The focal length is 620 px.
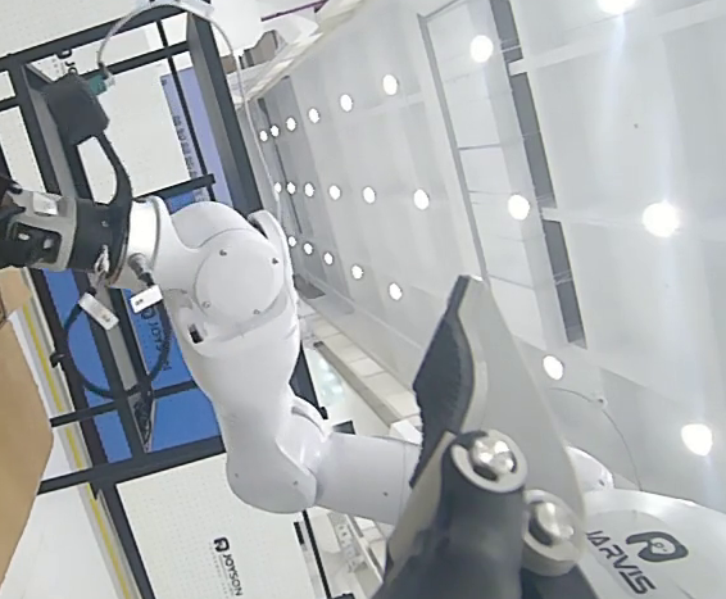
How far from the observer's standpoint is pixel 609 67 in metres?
3.809

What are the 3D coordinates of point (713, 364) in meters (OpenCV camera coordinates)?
(1.825, 0.338, 3.960)

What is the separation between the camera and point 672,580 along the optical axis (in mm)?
461

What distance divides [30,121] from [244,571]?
11.121ft

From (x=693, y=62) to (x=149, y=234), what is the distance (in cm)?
354.7

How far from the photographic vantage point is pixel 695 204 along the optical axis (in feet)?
12.110

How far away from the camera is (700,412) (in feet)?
13.723

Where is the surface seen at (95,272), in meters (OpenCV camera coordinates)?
(-0.193, -0.018, 0.429)

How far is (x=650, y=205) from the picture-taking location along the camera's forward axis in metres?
3.926

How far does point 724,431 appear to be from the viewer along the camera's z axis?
407.4 centimetres

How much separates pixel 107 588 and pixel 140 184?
2.201 m

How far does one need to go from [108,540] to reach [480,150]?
3.843 meters

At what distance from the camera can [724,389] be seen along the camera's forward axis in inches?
155.72

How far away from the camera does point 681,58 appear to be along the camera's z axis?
3404 millimetres

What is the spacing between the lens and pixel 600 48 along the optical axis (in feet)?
12.438

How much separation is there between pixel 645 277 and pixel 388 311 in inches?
114.14

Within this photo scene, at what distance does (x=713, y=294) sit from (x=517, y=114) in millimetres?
1633

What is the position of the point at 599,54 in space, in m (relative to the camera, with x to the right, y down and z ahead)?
(1.284, -1.359, 3.826)
